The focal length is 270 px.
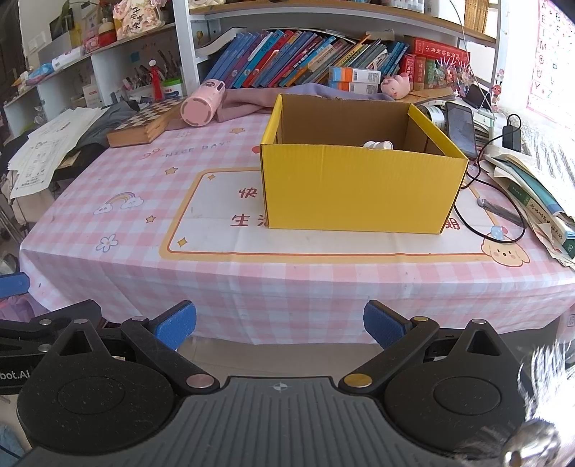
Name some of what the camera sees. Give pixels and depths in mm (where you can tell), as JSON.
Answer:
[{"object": "tabletop", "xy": [323, 287], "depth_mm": 296}, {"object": "black cable", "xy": [524, 227]}, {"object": "dark phone", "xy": [462, 126], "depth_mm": 490}, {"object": "yellow cardboard box", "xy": [359, 187], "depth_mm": 296}]

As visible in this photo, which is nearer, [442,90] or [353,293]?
[353,293]

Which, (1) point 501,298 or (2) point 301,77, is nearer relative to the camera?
(1) point 501,298

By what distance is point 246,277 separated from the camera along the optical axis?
0.301 meters

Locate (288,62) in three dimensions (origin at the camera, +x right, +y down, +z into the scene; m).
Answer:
(0.028, -0.544, 0.696)

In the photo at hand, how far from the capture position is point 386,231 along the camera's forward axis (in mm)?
339

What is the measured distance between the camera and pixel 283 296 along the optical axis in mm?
311

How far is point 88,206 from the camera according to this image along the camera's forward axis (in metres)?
0.421

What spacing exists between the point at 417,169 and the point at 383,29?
79.2 cm

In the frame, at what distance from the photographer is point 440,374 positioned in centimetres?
5.3

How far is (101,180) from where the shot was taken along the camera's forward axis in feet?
1.610

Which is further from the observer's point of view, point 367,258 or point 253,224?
point 253,224

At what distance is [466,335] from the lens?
0.070 m

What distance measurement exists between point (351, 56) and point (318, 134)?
43.3cm

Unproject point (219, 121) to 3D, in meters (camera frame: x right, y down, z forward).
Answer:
(-0.157, -0.311, 0.645)

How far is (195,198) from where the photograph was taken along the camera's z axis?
1.342 feet

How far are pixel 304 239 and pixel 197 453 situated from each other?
1.009ft

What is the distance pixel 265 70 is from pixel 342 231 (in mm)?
651
